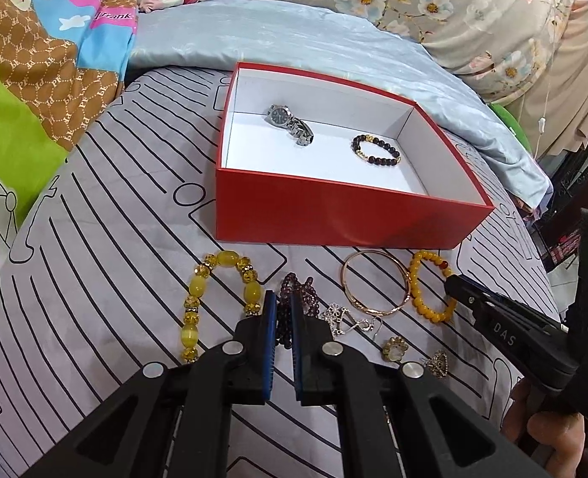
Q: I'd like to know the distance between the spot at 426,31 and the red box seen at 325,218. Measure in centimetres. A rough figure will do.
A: 128cm
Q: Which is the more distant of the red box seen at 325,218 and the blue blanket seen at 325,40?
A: the blue blanket
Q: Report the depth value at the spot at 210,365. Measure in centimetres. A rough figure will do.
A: 7cm
